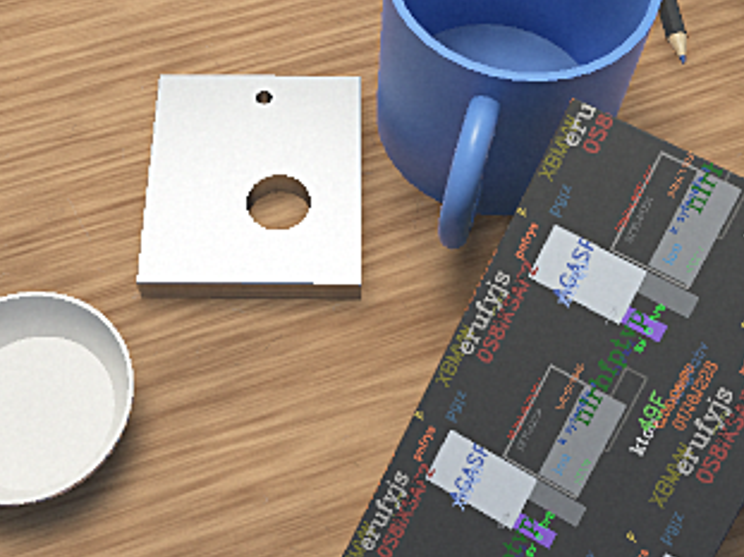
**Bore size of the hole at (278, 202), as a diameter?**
23 mm

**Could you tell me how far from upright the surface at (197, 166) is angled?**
90 degrees

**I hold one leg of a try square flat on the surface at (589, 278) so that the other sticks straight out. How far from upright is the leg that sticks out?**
36 degrees

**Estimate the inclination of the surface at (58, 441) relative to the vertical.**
90 degrees

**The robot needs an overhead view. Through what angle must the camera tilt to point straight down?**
26 degrees

